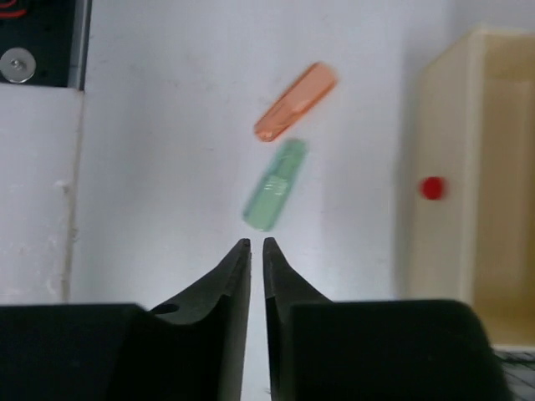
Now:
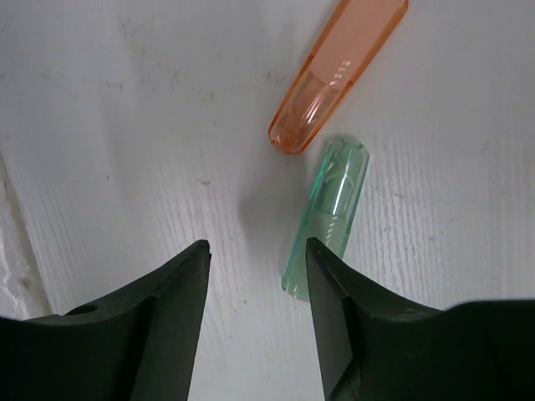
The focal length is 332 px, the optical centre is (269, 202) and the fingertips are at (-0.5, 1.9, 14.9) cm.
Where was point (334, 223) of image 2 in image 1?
[282, 183]
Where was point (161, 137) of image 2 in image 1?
[192, 118]
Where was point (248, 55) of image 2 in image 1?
[251, 87]
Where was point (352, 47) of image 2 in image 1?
[306, 95]
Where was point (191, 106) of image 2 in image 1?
[214, 105]
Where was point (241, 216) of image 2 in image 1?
[228, 172]
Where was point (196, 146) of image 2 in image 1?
[211, 127]
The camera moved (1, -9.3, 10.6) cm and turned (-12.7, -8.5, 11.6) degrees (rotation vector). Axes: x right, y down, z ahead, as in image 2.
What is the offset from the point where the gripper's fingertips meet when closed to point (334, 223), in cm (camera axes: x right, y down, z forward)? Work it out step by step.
In image 1: (282, 183)
Lens distortion: small
With the camera's turn undone = (282, 183) rotated by (12.7, 8.5, -11.6) degrees = (321, 99)
Parallax in y = 99 - 223 = -124 px
Pixels from centre = 99 - 202 = -103 px
Depth = (focal length · move down - pixels from centre · move ahead) / parallax = (332 · (-9.3) - (-103) · 10.6) / (-124) = (-3087.6 - (-1091.8)) / (-124) = -1995.8 / (-124) = 16.1 cm
Right of the camera = (x - centre x) · depth / focal length = (334 - 269) · 16.1 / 332 = 3.2 cm
Down from the camera = (y - centre y) · depth / focal length = (223 - 202) · 16.1 / 332 = 1.0 cm
Offset = (right, down, depth) - fingertips = (3.2, 1.0, 16.1) - (-0.5, 1.9, 14.9) = (3.7, -0.9, 1.2) cm
Is that point where the fingertips would close? maybe
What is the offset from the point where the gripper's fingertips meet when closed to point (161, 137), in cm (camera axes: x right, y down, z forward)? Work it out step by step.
In image 1: (192, 118)
Lens distortion: small
With the camera's turn undone = (192, 118) rotated by (12.7, 8.5, -11.6) degrees = (215, 51)
Parallax in y = 51 - 137 = -86 px
Pixels from centre = 51 - 202 = -151 px
Depth = (focal length · move down - pixels from centre · move ahead) / parallax = (332 · (-9.3) - (-151) · 10.6) / (-86) = (-3087.6 - (-1600.6)) / (-86) = -1487 / (-86) = 17.3 cm
Right of the camera = (x - centre x) · depth / focal length = (161 - 269) · 17.3 / 332 = -5.6 cm
Down from the camera = (y - centre y) · depth / focal length = (137 - 202) · 17.3 / 332 = -3.4 cm
Offset = (right, down, depth) - fingertips = (-5.6, -3.4, 17.3) - (-0.5, 1.9, 14.9) = (-5.1, -5.3, 2.4) cm
Is that point where the fingertips would close? no
